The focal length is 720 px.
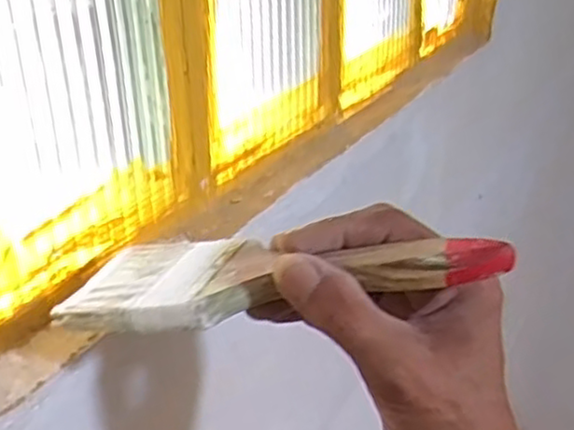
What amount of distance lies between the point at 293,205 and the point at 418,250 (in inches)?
9.05

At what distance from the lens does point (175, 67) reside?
413 mm

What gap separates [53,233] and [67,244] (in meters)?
0.013

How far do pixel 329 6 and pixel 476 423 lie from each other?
384 mm

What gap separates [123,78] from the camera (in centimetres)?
38.0

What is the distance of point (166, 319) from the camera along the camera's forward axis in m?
0.291

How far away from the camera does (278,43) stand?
1.685 feet

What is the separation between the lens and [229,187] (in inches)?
19.37

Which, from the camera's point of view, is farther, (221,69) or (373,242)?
(221,69)

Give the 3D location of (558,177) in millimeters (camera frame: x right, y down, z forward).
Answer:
(422, -58, 1117)

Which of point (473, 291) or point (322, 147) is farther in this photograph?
point (322, 147)

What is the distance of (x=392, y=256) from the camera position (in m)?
0.285

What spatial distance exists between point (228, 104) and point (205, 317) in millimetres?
217

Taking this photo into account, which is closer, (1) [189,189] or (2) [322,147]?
(1) [189,189]

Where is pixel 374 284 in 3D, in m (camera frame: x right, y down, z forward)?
(0.034, 0.027, 0.282)

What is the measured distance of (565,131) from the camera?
102.6cm

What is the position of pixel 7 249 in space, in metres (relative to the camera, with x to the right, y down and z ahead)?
(-0.129, 0.016, 0.333)

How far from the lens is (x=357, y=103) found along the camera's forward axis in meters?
0.657

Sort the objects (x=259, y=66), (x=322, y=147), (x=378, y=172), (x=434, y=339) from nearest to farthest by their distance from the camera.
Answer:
(x=434, y=339), (x=259, y=66), (x=322, y=147), (x=378, y=172)

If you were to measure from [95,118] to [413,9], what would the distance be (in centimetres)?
47.1

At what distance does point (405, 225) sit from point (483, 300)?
0.144 ft

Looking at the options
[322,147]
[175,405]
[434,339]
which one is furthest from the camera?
[322,147]

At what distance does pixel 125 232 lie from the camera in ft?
1.325
